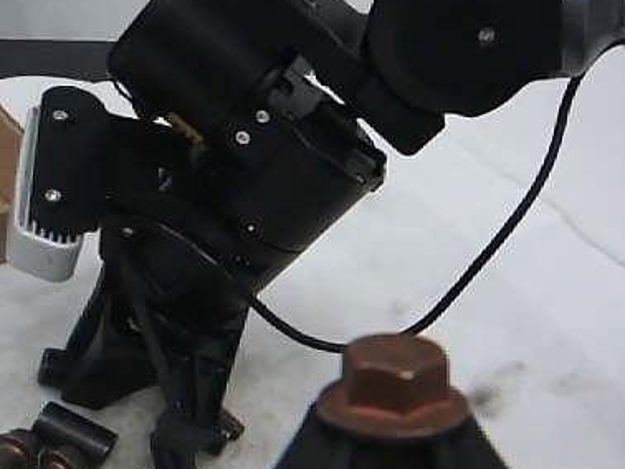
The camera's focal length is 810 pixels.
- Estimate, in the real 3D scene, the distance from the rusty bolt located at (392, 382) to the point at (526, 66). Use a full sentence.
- The point at (526, 66) lies at a distance from the rusty bolt located at (392, 382) of about 0.215 m.
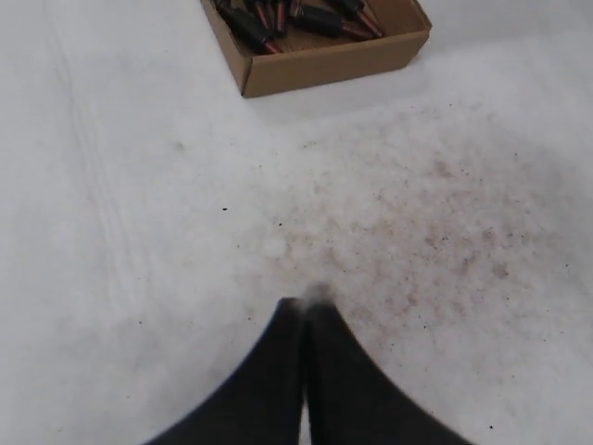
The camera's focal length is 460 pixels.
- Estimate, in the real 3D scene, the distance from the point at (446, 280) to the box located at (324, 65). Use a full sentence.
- The box located at (324, 65) lies at a distance from the point at (446, 280) of about 0.178 m.
